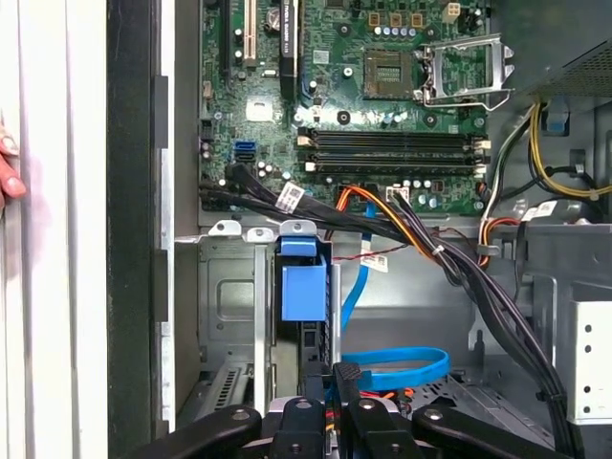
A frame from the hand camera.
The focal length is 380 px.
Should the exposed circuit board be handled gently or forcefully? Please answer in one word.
Gently
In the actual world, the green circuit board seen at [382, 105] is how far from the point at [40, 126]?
Approximately 30.0 cm.
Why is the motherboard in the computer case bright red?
The motherboard is green, not bright red.
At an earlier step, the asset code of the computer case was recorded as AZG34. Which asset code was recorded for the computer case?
Asset code AZG34
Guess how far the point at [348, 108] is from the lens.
I'd say 32.4 cm.
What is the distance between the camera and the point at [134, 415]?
The depth is 16.1 cm.
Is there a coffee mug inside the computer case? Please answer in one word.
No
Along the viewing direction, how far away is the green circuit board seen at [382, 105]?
I'd say 32.5 cm.
